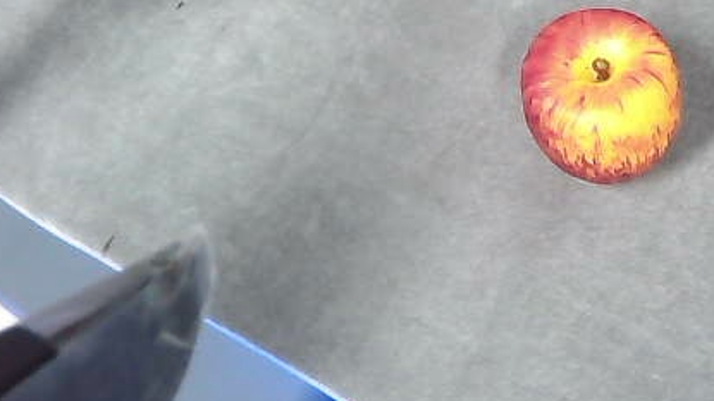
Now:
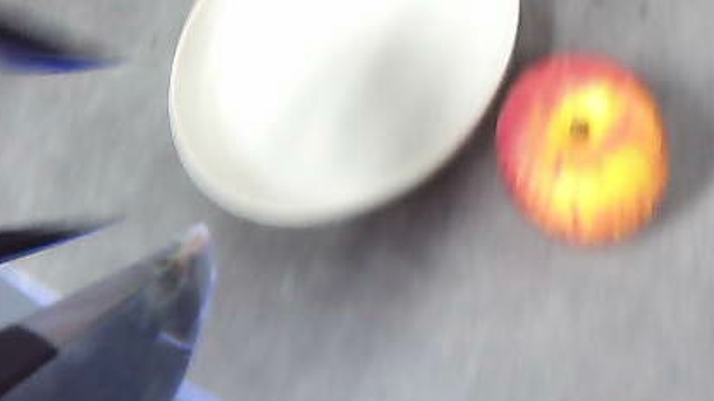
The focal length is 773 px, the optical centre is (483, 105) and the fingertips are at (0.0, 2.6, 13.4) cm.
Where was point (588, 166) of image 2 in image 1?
[608, 103]
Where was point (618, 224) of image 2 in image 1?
[634, 158]
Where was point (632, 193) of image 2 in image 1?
[648, 129]
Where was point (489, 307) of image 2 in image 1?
[508, 239]
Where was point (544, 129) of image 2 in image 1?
[568, 69]
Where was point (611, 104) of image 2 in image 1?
[631, 46]
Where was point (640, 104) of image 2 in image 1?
[658, 48]
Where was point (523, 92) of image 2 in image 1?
[547, 35]
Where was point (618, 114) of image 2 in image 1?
[637, 56]
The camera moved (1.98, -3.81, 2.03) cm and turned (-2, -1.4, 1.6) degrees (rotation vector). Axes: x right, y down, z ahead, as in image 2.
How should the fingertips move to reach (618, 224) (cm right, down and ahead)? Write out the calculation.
In image 1: (634, 158)
Lens distortion: small
Corrected for the turn = (634, 158) rotated by (2, 1.4, -1.6) degrees = (654, 127)
Shift in y = 127 - 224 = -97 px
Pixels from centre = 127 - 105 = 22 px
Depth = (focal length * move down - pixels from centre * move ahead) / shift = (773 * (-3.81) - 22 * 2.03) / (-97) = (-2945.13 - 44.66) / (-97) = -2989.79 / (-97) = 30.8 cm
Right of the camera = (x - centre x) * depth / focal length = (618 - 483) * 30.8 / 773 = 5.4 cm
Down from the camera = (y - centre y) * depth / focal length = (224 - 105) * 30.8 / 773 = 4.7 cm
Offset = (right, down, depth) - fingertips = (5.4, 4.7, 30.8) - (0.0, 2.6, 13.4) = (5.4, 2.1, 17.4) cm
Is that point where the fingertips would close? no
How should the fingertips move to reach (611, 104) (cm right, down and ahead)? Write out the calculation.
In image 1: (631, 46)
Lens distortion: small
Corrected for the turn = (631, 46) rotated by (2, 1.4, -1.6) degrees = (649, 14)
Shift in y = 14 - 104 = -90 px
Pixels from centre = 14 - 105 = -91 px
Depth = (focal length * move down - pixels from centre * move ahead) / shift = (773 * (-3.81) - (-91) * 2.03) / (-90) = (-2945.13 - (-184.73)) / (-90) = -2760.4 / (-90) = 30.7 cm
Right of the camera = (x - centre x) * depth / focal length = (611 - 483) * 30.7 / 773 = 5.1 cm
Down from the camera = (y - centre y) * depth / focal length = (104 - 105) * 30.7 / 773 = 0.0 cm
Offset = (right, down, depth) - fingertips = (5.1, 0.0, 30.7) - (0.0, 2.6, 13.4) = (5.1, -2.6, 17.3) cm
Is that point where the fingertips would close? no
